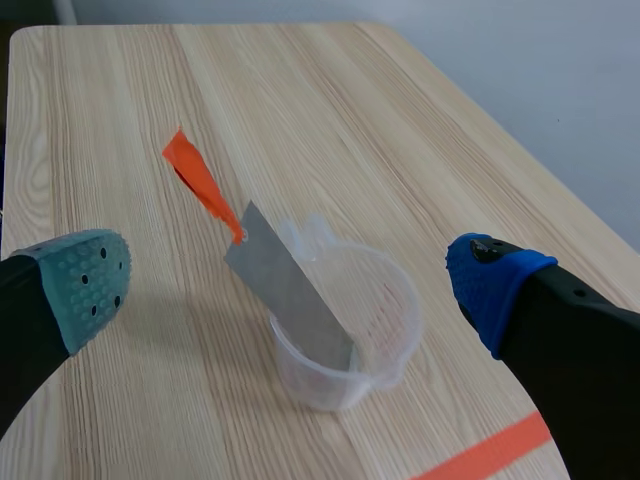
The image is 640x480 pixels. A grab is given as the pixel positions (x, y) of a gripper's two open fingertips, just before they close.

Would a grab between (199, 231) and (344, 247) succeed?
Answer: No

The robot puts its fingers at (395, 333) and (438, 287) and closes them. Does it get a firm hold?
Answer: No

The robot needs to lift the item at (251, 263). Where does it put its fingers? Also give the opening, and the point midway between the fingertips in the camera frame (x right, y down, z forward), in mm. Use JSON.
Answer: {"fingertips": [[158, 185], [324, 210]], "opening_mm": 89, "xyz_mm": [-45, -21, 211]}

